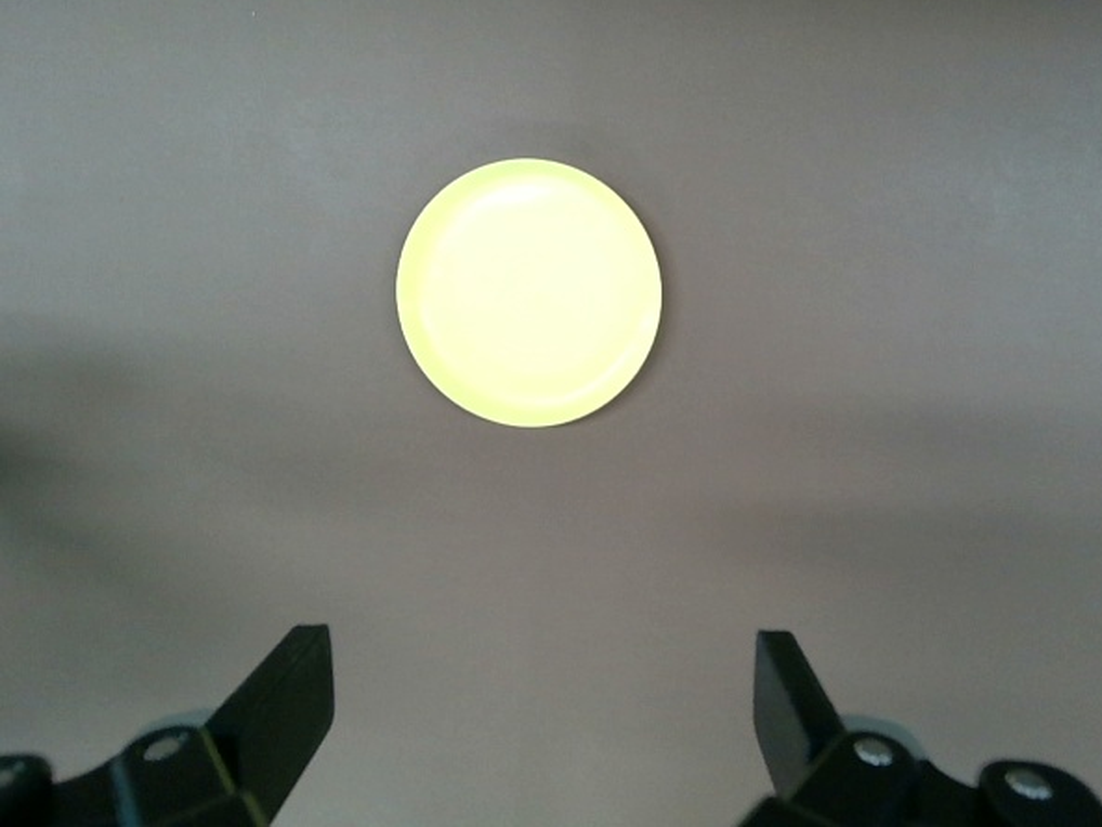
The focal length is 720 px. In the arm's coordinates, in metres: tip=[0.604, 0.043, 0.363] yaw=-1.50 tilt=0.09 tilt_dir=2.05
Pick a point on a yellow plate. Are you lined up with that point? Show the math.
Yellow plate: pixel (526, 274)
Where the gripper would land: (618, 393)
Offset right in the picture ≈ -0.064 m
Offset up in the picture ≈ 0.085 m
Picture right, in the arm's axes = (cos(yaw), sin(yaw)) = (cos(-1.50), sin(-1.50)) = (0.071, -0.997)
Picture up, in the arm's axes = (-sin(yaw), cos(yaw)) = (0.997, 0.071)
Move = offset right · picture right + offset up · picture up = -0.064 · (0.071, -0.997) + 0.085 · (0.997, 0.071) = (0.080, 0.070) m
New position = tip + move = (0.604, 0.043) + (0.080, 0.070) = (0.684, 0.113) m
Length of the move = √(0.080² + 0.070²) = 0.106 m
Lined up (within 0.02 m)? 0.106 ≥ 0.02, so no
